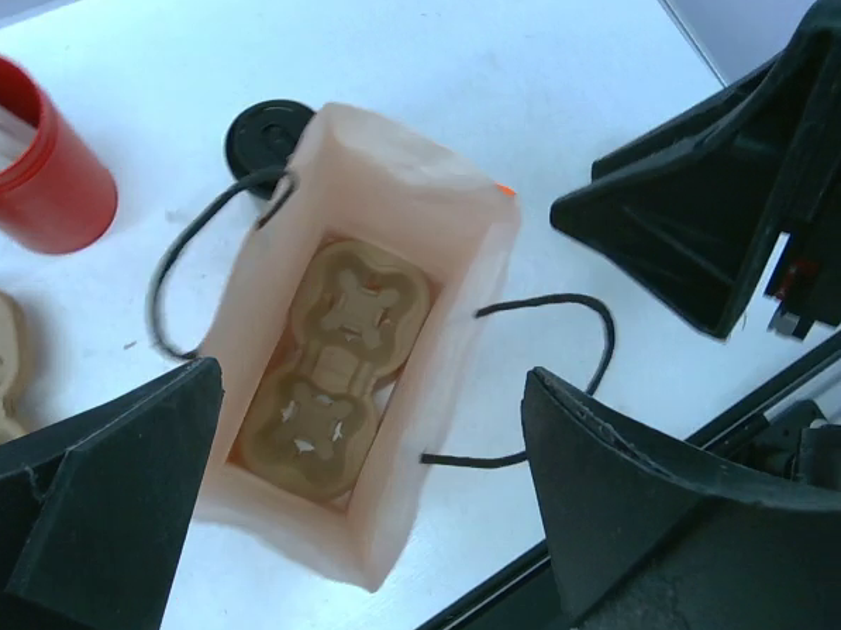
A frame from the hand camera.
Direction to move the gripper sideways, away from the black lid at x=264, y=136: right.
Given the location of the black lid at x=264, y=136, the move that brings the paper bag at x=376, y=183 there in camera terms is 94 mm left, 67 mm up and 120 mm forward.
